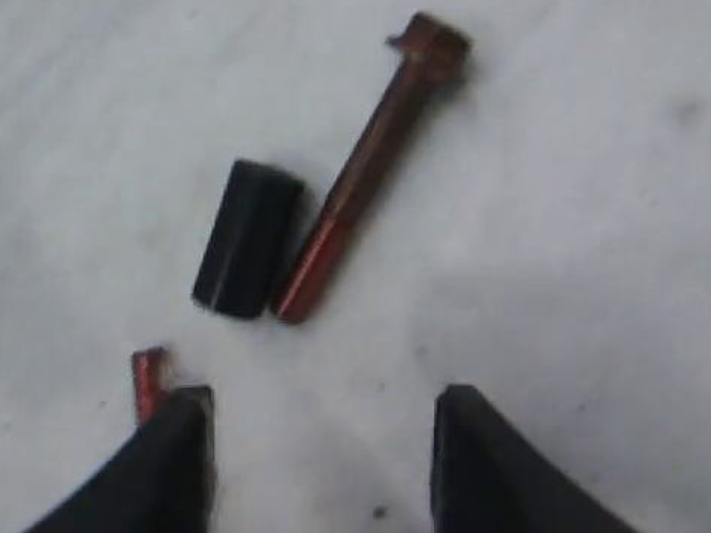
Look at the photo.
[INFO] depth reading for the copper bolt seen at 373,165 (mm): 162
[INFO] depth at the counter seen at 611,135 (mm): 161
[INFO] depth reading for the spot at pixel 418,399 (mm): 175
[INFO] camera-to-black sleeve seen at 246,255 distance (mm): 166
[INFO] 3D distance between the black sleeve seen at 246,255 and the copper bolt seen at 373,165 (mm): 35
[INFO] the spot at pixel 349,270 depth (from camera) (mm): 175
[INFO] distance camera to the spot at pixel 358,382 (mm): 177
[INFO] depth reading for the spot at pixel 494,26 (mm): 164
